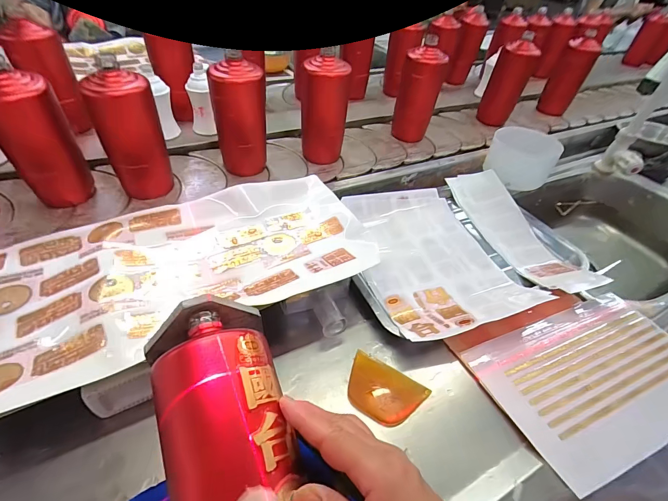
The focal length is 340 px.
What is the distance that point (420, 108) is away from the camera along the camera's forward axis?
71.9 centimetres

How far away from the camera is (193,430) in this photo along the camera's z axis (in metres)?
0.22

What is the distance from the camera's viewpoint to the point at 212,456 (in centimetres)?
20.7

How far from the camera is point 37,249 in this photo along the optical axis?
406 mm

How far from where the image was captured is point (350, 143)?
73.3 cm

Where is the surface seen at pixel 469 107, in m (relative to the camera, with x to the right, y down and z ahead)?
(0.370, -0.392, 0.930)

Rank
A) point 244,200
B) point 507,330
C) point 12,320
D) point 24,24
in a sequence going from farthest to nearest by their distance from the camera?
point 24,24
point 244,200
point 507,330
point 12,320

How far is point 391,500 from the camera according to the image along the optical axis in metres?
0.19

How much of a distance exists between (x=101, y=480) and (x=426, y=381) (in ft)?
1.05

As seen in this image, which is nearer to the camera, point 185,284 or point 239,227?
point 185,284

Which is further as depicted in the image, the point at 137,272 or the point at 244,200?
the point at 244,200

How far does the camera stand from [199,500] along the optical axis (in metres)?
0.20

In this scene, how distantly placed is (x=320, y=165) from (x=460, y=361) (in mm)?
434

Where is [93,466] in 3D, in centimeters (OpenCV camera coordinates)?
(-20.9, 18.7, 29.6)

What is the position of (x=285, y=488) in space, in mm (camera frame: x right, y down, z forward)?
(-29, 142, 203)

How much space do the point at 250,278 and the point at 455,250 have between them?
0.32 meters

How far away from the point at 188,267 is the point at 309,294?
146 mm

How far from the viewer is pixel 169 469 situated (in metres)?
0.21

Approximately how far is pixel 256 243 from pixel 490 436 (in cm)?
34.1

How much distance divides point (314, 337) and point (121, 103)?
0.40 meters

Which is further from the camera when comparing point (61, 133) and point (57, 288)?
point (61, 133)

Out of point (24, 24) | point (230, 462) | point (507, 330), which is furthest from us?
point (24, 24)

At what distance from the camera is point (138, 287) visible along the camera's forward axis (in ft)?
1.23
